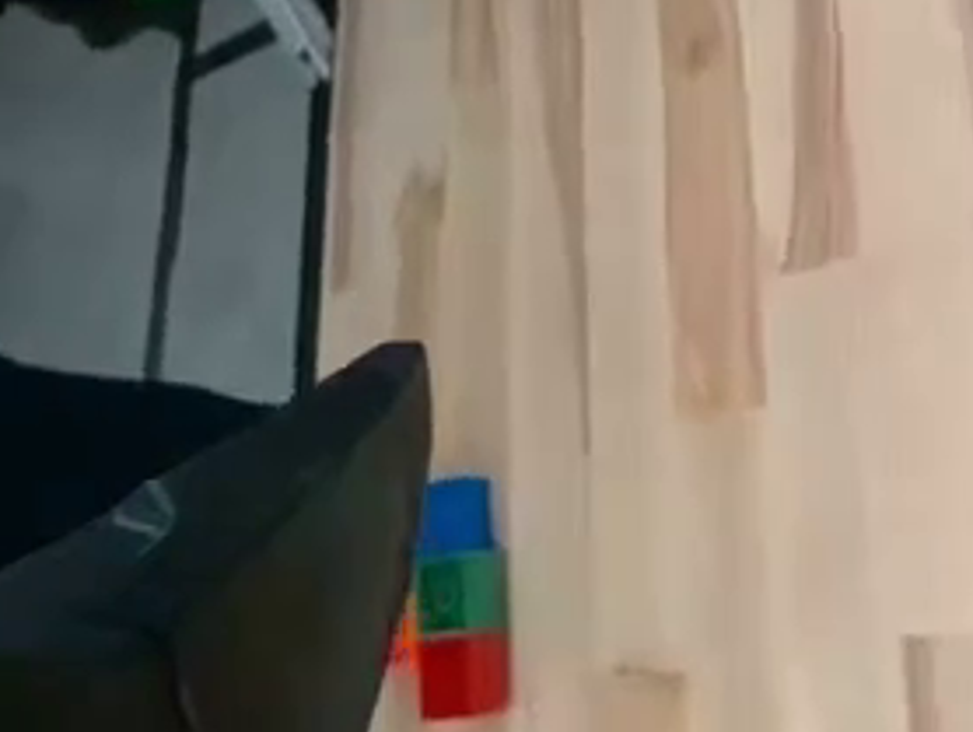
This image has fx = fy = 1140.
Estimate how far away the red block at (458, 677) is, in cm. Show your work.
Actual span ≈ 3.6 cm
Endpoints: (421, 677), (509, 677)
Span in pixels = 509 - 421 = 88 px
Depth = focal length * actual span / span in pixels = 1140 * 3.6 / 88 = 46.6 cm
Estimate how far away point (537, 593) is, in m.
0.472
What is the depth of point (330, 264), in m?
0.615
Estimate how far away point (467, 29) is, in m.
0.588
